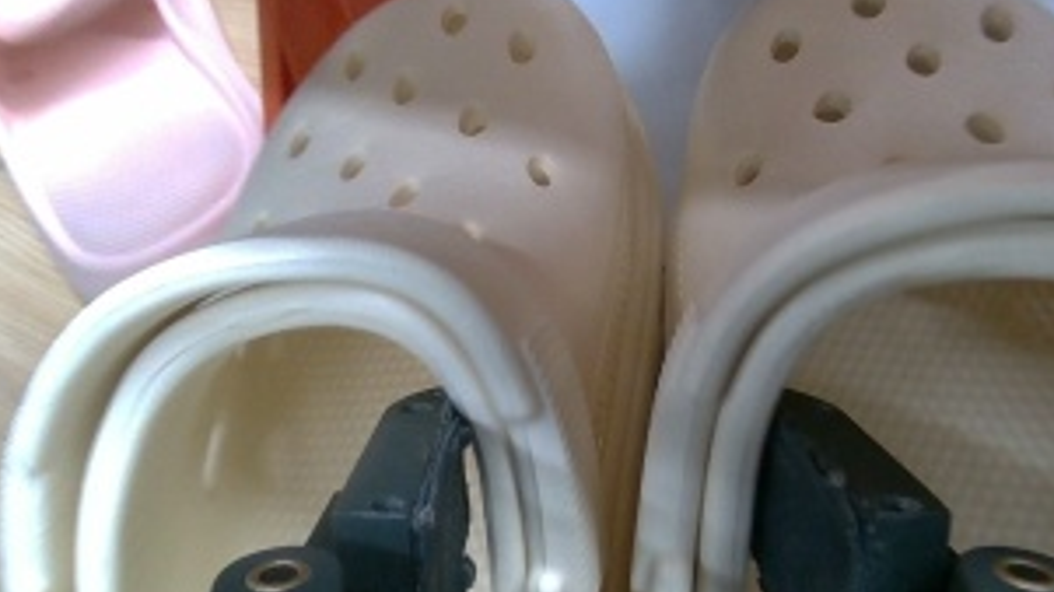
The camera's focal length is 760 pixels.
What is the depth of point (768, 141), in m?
0.130
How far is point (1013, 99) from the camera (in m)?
0.120
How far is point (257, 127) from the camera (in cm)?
25.8
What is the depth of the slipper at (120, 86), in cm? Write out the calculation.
Actual size ≈ 8.9 cm
Edges: (2, 147), (220, 35)
Size in pixels = sqrt((220 - 2)^2 + (147 - 35)^2) = 245 px
Depth = focal length * actual size / size in pixels = 760 * 8.9 / 245 = 27.6 cm
